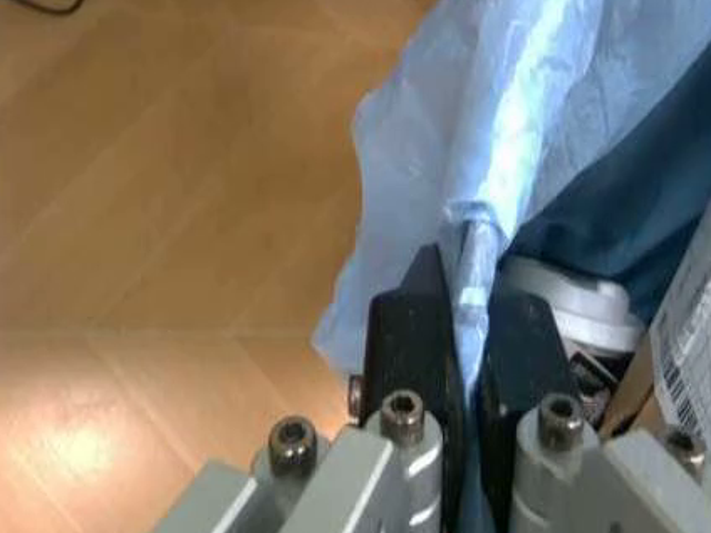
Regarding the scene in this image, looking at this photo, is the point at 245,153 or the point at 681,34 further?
the point at 245,153

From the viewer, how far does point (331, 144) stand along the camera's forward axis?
0.931 metres

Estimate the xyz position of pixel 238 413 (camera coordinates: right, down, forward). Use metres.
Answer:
(-0.171, 0.164, 0.820)

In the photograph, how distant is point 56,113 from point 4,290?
8.28 inches

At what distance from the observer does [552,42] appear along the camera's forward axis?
0.098 metres

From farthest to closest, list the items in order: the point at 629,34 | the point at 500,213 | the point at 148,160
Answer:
the point at 148,160
the point at 629,34
the point at 500,213

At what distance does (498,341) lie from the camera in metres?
0.095

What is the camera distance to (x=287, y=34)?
951 mm

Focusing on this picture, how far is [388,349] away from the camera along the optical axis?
0.095 metres

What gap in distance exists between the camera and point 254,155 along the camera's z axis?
0.900m

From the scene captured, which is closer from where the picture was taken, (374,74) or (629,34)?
(629,34)

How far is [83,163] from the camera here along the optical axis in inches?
33.28

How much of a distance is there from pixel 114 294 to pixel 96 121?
205 millimetres

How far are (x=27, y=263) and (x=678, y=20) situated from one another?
0.871 meters

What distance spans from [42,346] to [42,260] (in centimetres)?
9.3

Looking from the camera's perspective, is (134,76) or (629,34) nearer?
(629,34)

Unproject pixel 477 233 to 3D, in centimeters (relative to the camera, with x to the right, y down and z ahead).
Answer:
(2.1, -0.4, 9.3)

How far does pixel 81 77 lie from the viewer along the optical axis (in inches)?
34.16

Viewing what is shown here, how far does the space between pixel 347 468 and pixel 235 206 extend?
32.54 inches

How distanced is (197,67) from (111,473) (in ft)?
1.586

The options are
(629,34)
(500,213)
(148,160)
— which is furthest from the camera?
(148,160)

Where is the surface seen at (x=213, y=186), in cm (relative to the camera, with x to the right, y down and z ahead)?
(-22.1, -9.4, 87.7)

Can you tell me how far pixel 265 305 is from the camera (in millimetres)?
859
